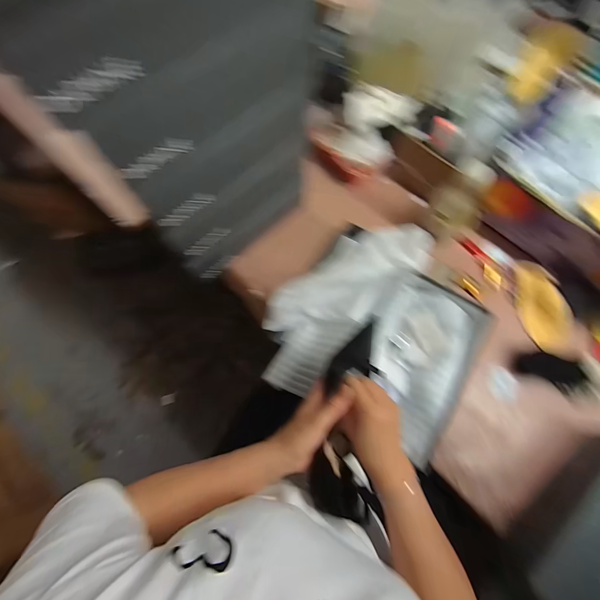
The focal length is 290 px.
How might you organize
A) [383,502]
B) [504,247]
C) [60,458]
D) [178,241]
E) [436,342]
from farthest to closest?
1. [60,458]
2. [504,247]
3. [436,342]
4. [178,241]
5. [383,502]

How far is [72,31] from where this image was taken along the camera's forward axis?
8.60 inches

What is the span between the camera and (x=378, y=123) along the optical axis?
59.6 centimetres

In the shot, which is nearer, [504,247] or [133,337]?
[504,247]

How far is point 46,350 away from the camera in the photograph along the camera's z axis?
1.208m

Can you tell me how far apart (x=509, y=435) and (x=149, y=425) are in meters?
1.202

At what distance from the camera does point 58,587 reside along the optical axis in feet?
0.590

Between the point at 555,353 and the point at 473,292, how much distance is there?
18.5 cm

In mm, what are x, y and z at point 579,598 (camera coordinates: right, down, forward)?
(391, 417, 412)

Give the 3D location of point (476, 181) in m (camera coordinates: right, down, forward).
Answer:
(0.301, -0.203, 0.504)

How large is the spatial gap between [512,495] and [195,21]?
783 mm

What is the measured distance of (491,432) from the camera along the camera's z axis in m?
0.543

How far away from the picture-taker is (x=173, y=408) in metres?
1.203

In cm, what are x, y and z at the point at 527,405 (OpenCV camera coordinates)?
(42.8, 19.8, 55.4)

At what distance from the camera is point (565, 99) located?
0.604 metres

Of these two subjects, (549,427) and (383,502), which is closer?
(383,502)

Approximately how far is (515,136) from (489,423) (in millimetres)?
537

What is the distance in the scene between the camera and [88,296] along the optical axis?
1.277m

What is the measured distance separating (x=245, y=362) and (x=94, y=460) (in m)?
0.668

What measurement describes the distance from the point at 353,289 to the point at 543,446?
1.396 ft

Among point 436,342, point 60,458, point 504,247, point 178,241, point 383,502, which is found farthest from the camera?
point 60,458

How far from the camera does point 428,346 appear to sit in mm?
533
